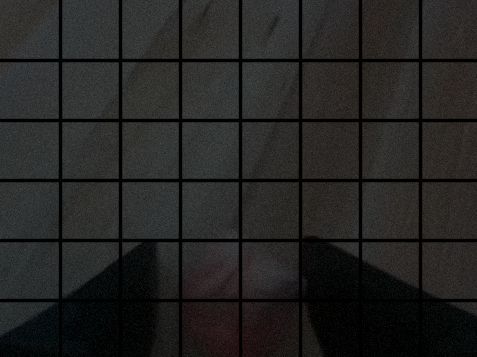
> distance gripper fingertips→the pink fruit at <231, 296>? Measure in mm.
18 millimetres.
